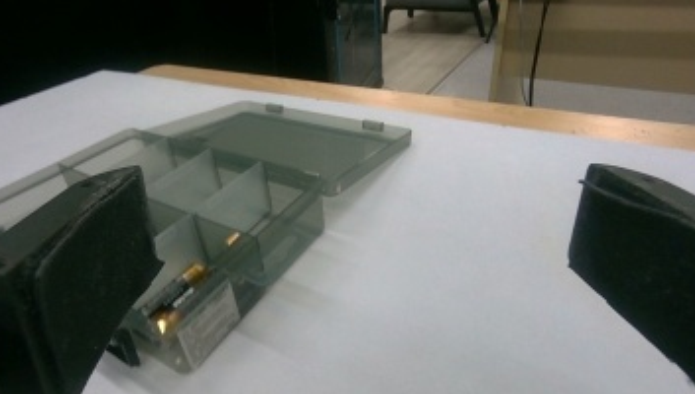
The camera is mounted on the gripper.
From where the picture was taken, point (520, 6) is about 1.39 meters away.
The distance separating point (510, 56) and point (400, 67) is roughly 1.40 meters.
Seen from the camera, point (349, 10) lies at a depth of 1.76 meters.
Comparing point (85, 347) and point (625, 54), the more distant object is point (625, 54).
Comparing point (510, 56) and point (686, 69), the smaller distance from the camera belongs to point (686, 69).
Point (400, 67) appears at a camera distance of 2.83 meters.
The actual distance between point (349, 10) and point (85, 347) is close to 1.87 meters.
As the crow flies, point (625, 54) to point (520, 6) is 0.34 meters.
